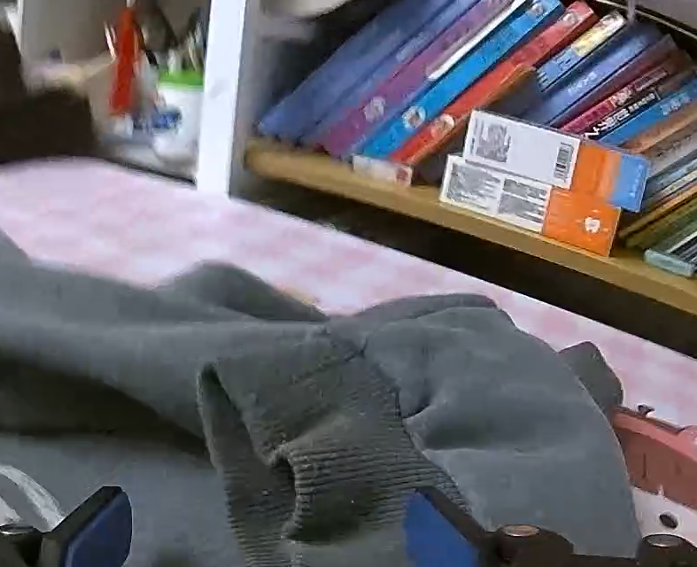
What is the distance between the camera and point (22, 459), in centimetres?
Maybe 17.4 cm.
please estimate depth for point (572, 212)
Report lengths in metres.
0.486 m, roughly.
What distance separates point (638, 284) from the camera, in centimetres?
46.5 cm, roughly.
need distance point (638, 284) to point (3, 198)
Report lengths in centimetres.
Close to 52.0 cm.
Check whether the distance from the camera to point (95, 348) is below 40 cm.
yes
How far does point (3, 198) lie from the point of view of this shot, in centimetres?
51.3 cm.
